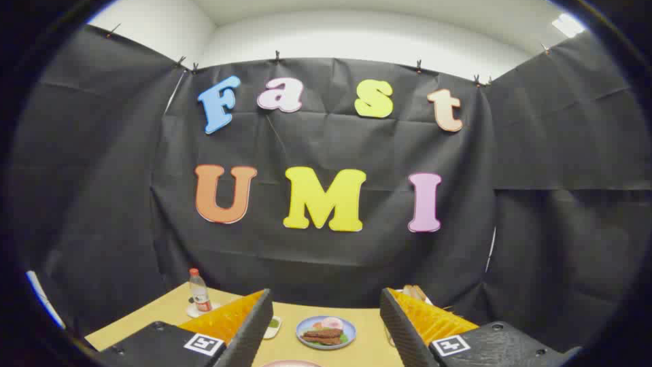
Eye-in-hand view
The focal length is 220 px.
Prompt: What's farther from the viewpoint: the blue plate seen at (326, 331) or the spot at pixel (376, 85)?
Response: spot at pixel (376, 85)

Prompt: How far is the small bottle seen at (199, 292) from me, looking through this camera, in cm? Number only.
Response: 54.9

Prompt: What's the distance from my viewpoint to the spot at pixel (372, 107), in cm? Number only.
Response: 101.8

